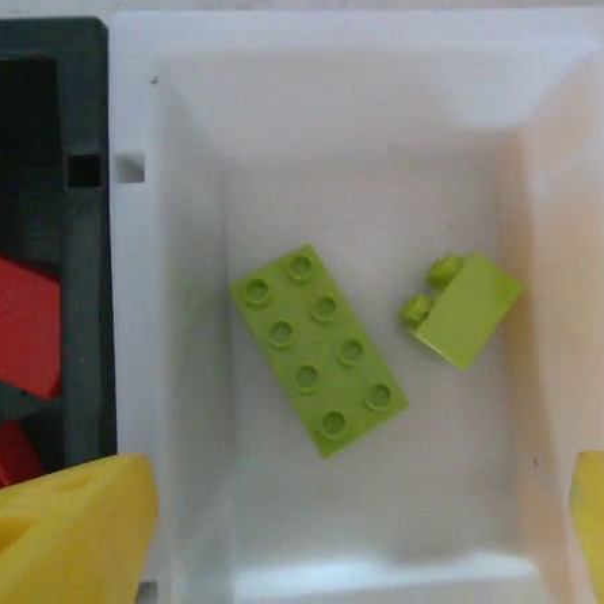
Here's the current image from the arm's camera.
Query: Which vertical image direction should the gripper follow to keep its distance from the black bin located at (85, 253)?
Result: Down
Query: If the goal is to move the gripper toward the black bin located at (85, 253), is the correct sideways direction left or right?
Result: Left
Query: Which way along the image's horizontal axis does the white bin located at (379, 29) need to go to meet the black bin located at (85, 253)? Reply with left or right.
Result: Left
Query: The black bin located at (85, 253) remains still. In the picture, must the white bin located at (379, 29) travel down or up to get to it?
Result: Down
